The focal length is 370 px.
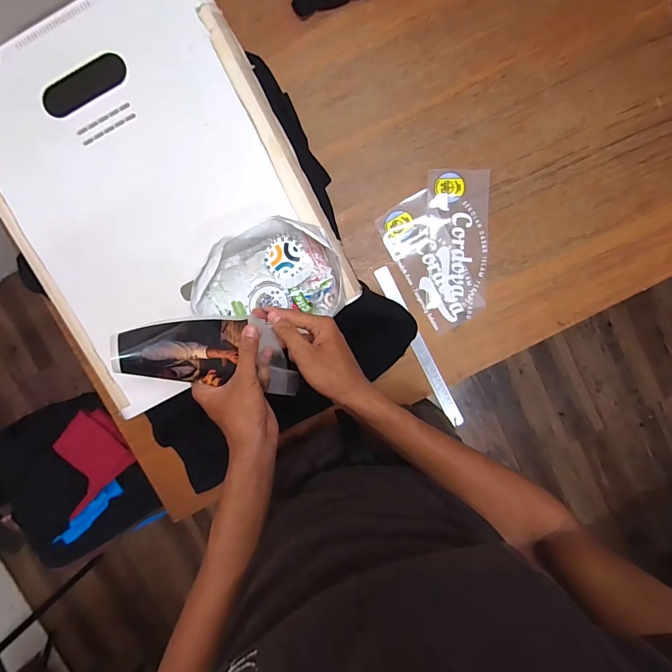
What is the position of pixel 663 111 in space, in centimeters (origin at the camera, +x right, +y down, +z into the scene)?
(56.2, -38.5, 64.4)

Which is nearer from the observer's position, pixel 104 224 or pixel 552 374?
pixel 104 224

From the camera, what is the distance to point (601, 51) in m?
0.639

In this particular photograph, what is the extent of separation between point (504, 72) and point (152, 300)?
710 millimetres

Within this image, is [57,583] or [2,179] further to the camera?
[57,583]

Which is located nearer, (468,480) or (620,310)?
(468,480)

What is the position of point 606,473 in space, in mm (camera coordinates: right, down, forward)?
(1146, 583, 1595)

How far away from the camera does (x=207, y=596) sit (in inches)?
13.81

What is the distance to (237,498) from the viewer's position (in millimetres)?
372

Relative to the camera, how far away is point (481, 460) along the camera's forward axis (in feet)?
1.287

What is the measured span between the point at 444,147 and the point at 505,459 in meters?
1.338

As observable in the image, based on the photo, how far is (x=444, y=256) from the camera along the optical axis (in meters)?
0.682

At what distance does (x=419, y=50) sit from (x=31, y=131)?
0.625m

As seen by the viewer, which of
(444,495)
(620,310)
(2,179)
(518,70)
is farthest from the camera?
(620,310)

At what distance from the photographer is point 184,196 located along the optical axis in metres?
0.514

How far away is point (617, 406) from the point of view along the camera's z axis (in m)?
1.543

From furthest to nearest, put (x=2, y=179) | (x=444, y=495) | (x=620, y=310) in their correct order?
(x=620, y=310) → (x=2, y=179) → (x=444, y=495)

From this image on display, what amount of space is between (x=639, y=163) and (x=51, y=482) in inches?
57.73

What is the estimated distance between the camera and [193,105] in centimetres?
49.2

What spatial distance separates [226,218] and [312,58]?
1.198 feet

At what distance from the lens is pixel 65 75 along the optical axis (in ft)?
1.582

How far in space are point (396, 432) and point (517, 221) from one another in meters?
0.502

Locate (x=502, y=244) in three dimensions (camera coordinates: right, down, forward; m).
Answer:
(0.305, -0.168, 0.682)
